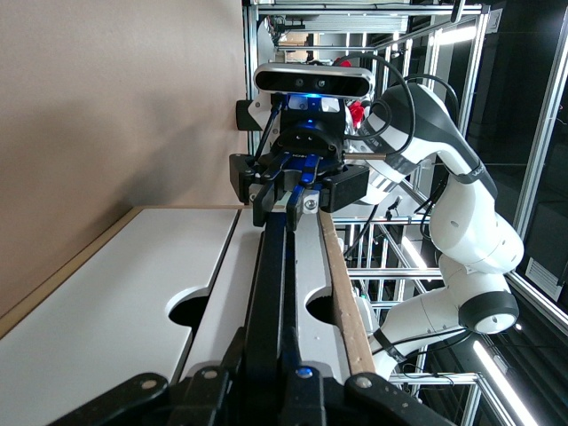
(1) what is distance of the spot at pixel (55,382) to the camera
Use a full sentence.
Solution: The estimated depth of the spot at pixel (55,382) from the camera is 16.6 cm.
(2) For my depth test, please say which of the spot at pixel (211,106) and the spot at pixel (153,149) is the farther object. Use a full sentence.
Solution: Of the two, the spot at pixel (211,106) and the spot at pixel (153,149), the farther is the spot at pixel (211,106).
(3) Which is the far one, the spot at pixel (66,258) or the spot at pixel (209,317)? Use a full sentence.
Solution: Depth comparison of the spot at pixel (66,258) and the spot at pixel (209,317): the farther is the spot at pixel (66,258).
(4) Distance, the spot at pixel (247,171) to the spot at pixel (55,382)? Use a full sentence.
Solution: The direct distance between the spot at pixel (247,171) and the spot at pixel (55,382) works out to 21.7 cm.
